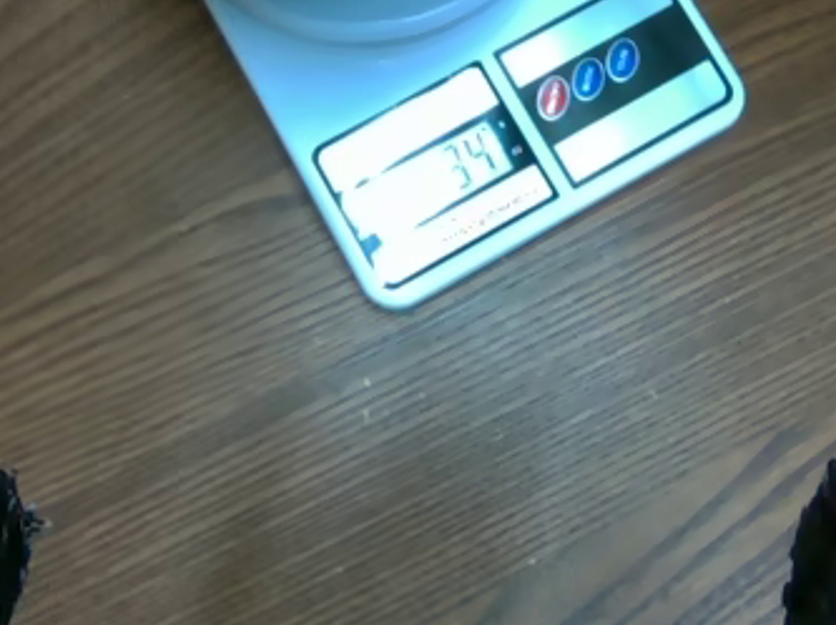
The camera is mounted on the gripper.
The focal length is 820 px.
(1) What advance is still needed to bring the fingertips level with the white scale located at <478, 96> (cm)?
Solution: about 20.5 cm
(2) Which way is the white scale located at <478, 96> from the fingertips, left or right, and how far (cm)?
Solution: right 2.0 cm
